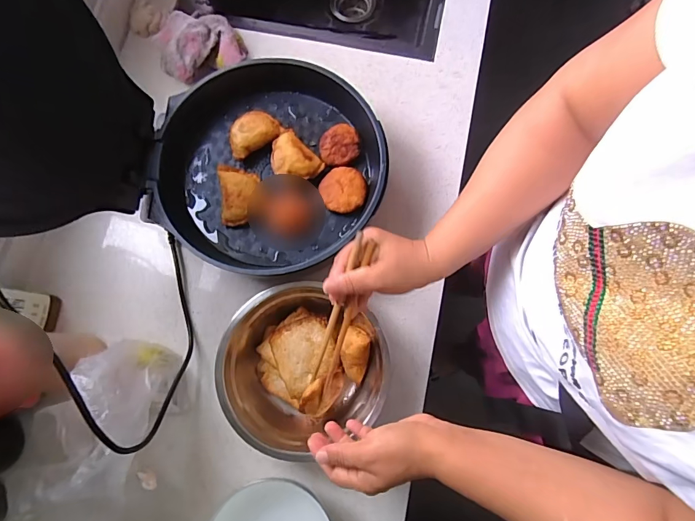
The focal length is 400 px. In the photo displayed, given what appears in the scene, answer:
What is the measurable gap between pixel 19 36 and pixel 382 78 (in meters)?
0.470

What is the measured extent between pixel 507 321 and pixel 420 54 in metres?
0.483

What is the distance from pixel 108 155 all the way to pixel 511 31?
6.360 feet

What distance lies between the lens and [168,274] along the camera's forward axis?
1.981ft

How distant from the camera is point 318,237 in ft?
1.834

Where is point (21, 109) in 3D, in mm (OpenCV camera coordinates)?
(-346, -161, 433)

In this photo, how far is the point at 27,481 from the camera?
446mm

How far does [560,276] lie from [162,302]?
1.760 ft

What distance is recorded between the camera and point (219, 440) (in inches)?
21.89

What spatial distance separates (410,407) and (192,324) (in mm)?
337

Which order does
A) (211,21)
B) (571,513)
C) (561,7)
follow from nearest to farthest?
(571,513), (211,21), (561,7)

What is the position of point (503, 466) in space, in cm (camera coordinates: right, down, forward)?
(13.4, 17.7, 33.4)

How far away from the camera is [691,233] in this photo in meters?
0.199

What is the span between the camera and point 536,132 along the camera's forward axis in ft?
1.204

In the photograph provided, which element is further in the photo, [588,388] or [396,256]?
[396,256]

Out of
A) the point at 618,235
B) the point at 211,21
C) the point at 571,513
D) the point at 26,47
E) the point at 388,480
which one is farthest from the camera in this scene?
the point at 211,21

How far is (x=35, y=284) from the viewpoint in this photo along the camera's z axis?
60.8 cm

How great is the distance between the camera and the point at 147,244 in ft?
2.021

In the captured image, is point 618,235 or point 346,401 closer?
point 618,235

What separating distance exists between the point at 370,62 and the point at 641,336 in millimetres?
612

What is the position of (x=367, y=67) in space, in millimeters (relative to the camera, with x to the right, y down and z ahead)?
(34, -327, 676)

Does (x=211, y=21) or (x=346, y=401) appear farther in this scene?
(x=211, y=21)

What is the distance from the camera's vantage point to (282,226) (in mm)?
551
